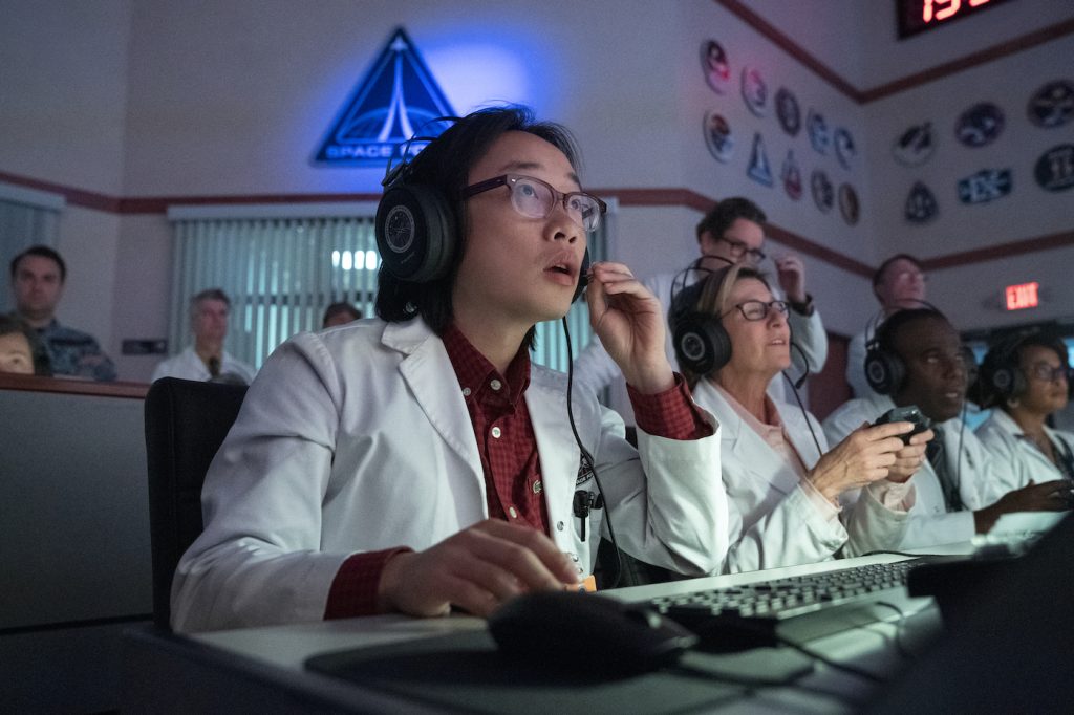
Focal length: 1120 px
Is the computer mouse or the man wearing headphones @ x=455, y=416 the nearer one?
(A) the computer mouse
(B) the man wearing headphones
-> A
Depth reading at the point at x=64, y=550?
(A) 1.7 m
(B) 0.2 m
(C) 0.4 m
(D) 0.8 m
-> A
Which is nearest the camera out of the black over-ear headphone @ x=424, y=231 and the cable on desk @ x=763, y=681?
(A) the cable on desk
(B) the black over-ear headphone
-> A
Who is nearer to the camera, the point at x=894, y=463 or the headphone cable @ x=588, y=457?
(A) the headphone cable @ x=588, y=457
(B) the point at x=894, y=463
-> A
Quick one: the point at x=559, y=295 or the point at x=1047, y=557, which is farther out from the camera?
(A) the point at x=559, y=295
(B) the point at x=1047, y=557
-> A
